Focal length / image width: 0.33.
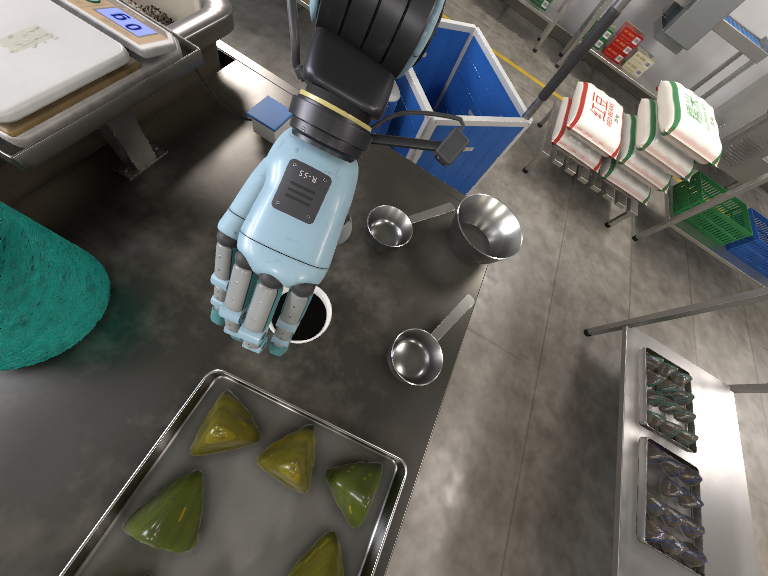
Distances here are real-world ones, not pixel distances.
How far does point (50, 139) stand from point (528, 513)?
1.786 meters

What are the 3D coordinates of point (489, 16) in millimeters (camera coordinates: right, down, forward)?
(1069, -2750, 2843)

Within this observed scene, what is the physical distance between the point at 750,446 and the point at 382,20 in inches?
121.33

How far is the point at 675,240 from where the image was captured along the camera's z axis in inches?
94.34

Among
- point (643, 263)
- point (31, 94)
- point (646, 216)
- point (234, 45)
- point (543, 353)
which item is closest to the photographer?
point (31, 94)

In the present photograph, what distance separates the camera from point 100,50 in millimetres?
322

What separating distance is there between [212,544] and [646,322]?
1.877 m

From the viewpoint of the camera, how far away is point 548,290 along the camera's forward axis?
68.76 inches

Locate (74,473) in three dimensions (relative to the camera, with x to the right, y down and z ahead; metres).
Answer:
(-0.350, 0.210, 0.317)

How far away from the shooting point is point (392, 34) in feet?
0.582

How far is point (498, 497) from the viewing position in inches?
48.11

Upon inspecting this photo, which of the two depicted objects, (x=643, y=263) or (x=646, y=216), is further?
(x=646, y=216)

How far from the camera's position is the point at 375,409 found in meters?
0.437

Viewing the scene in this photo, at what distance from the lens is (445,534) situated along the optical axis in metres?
1.112

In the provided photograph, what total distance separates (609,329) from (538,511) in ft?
3.313

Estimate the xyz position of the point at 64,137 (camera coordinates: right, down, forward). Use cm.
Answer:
(-35.4, -16.7, 31.1)

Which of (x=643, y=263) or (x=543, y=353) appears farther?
(x=643, y=263)

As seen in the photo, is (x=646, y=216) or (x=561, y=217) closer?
(x=561, y=217)

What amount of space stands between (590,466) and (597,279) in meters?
1.163

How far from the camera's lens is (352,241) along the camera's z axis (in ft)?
1.737

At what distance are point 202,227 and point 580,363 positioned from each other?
1.917 metres

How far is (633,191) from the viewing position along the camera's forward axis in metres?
1.931

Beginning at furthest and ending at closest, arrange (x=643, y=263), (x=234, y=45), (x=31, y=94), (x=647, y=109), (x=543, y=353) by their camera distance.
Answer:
1. (x=643, y=263)
2. (x=647, y=109)
3. (x=234, y=45)
4. (x=543, y=353)
5. (x=31, y=94)
